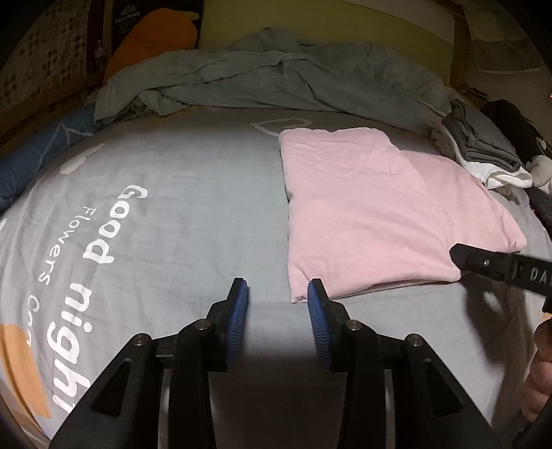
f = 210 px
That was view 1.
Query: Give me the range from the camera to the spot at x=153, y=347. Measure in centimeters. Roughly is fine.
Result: 6 cm
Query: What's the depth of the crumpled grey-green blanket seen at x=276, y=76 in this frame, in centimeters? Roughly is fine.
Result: 46 cm
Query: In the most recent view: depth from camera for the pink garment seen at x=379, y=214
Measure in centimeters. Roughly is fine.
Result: 14 cm
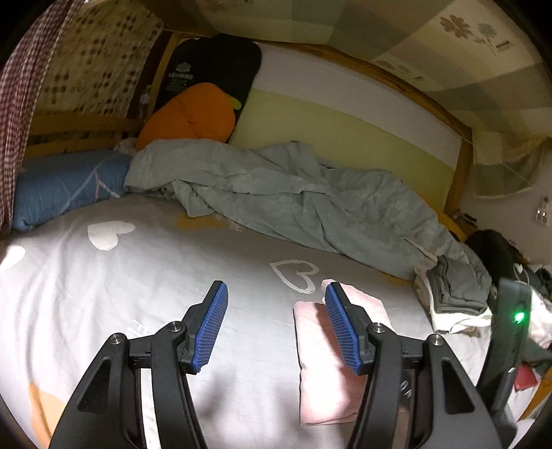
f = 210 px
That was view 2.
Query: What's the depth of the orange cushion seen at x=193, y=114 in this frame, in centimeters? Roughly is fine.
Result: 80 cm
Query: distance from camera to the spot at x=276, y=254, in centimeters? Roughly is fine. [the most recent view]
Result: 52 cm
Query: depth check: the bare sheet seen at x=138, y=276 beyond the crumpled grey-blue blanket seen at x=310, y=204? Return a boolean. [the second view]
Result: false
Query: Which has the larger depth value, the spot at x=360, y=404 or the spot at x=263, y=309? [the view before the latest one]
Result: the spot at x=263, y=309
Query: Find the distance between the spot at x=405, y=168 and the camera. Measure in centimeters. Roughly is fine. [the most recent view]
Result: 105 cm
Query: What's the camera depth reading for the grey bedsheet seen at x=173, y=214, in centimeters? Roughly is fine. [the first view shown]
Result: 16 cm
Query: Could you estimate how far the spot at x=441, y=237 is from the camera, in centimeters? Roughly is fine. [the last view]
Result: 65 cm
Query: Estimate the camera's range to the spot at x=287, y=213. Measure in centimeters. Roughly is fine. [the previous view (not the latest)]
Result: 16 cm
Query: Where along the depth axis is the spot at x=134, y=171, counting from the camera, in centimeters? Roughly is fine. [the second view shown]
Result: 53 cm
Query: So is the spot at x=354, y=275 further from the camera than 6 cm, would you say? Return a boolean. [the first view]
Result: true
